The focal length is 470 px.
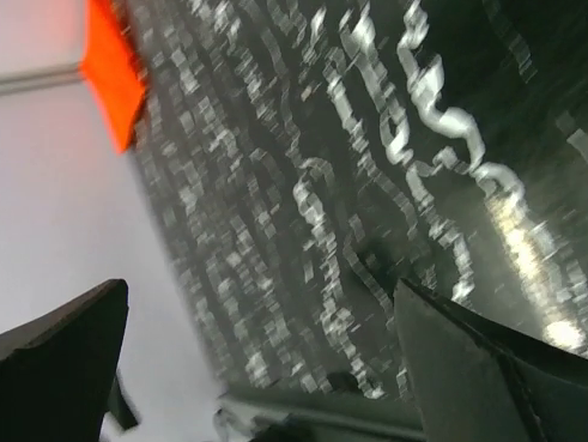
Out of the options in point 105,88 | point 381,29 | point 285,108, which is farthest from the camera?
point 105,88

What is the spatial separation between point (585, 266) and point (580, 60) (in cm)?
9.5

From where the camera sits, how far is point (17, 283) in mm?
817

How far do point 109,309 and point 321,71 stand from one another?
26.7cm

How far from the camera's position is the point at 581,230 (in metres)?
0.23

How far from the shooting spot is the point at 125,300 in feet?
0.48

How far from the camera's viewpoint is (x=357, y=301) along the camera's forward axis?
399mm

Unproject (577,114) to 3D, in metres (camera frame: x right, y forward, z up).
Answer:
(0.124, 0.213, 0.047)

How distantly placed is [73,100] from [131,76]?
0.32 m

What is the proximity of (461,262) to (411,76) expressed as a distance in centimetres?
11.7

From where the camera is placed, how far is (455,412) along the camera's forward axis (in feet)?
0.34

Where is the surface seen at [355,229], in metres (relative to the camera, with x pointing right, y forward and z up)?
(0.047, 0.372, -0.007)

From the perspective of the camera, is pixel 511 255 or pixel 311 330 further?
pixel 311 330

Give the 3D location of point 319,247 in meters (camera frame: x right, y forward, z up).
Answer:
(0.022, 0.425, -0.024)

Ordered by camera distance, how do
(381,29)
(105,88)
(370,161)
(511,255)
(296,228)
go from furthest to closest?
(105,88)
(296,228)
(370,161)
(381,29)
(511,255)

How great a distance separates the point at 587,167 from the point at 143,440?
85.5 centimetres

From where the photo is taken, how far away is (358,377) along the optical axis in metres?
0.43

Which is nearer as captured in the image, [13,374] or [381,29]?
[13,374]

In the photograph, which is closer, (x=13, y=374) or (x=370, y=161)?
(x=13, y=374)

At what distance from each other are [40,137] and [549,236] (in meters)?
0.93

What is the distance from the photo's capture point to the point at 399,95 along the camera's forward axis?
0.965 ft

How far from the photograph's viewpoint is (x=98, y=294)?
126 millimetres

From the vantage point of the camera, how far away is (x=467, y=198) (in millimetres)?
275
